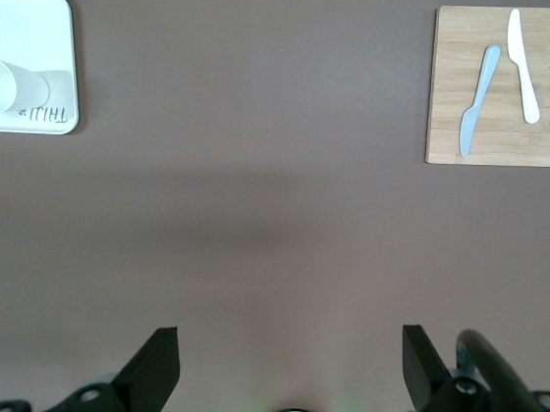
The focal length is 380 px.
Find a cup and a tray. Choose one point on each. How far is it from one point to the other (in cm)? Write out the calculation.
Cup: pixel (18, 84), depth ≈ 53.2 cm
Tray: pixel (44, 25), depth ≈ 58.9 cm
Gap in the image plane ≈ 10.9 cm
Depth gap = 58.9 − 53.2 = 5.7 cm
Straight-line distance = √(gap in the image plane² + depth gap²) = √(10.9² + 5.7²) = 12.3 cm
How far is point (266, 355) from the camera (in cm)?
69.3
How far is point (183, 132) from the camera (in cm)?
62.2
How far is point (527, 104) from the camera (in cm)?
59.8
